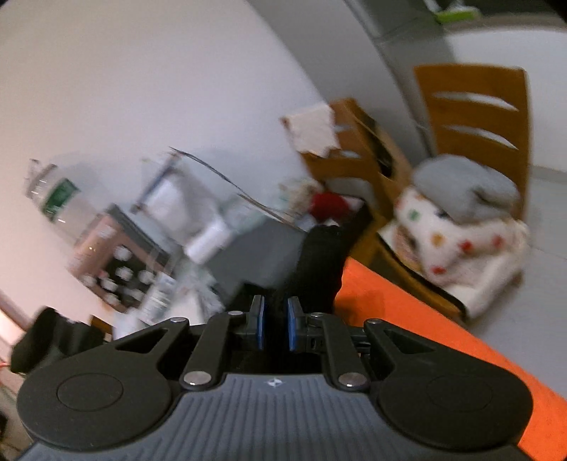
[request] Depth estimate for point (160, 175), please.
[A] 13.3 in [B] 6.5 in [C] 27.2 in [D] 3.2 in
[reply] C
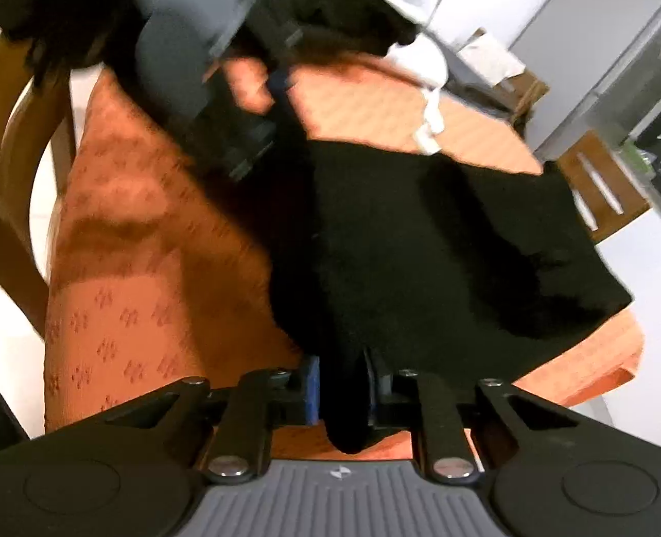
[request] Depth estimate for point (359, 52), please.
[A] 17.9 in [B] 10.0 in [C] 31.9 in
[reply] A
